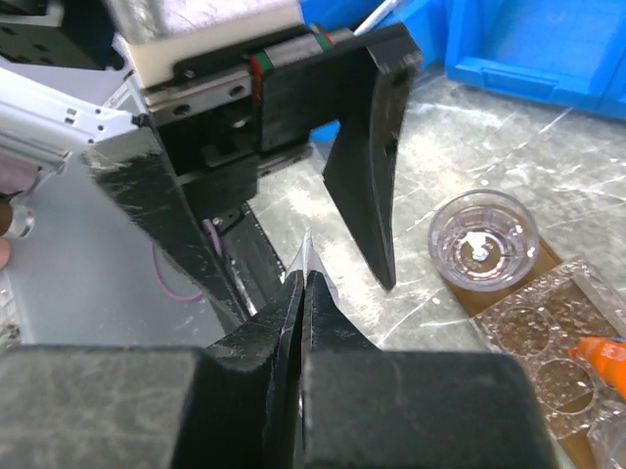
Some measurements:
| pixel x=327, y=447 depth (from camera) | 29 millimeters |
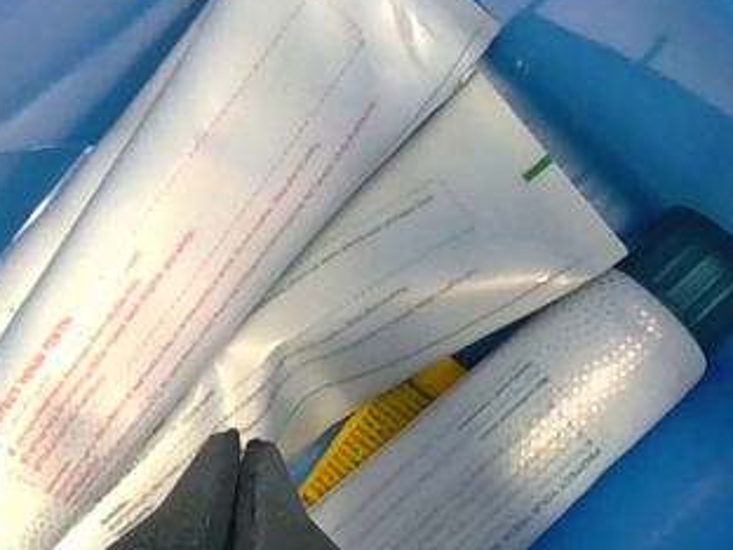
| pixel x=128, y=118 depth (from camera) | 176 millimeters |
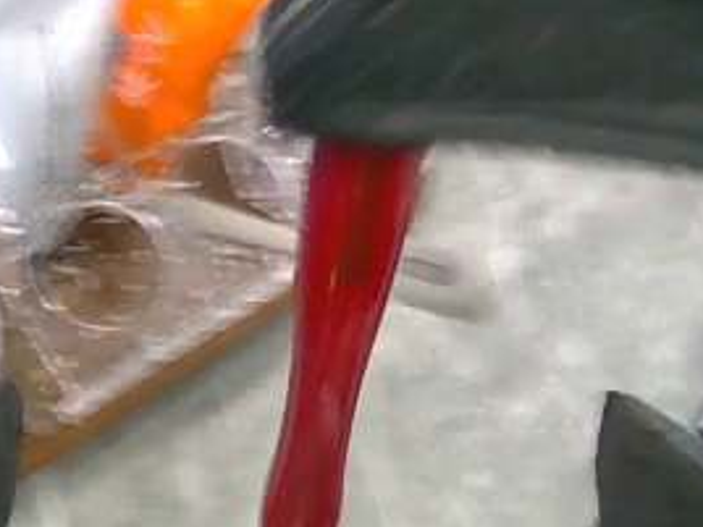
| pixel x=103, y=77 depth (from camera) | 277 millimeters |
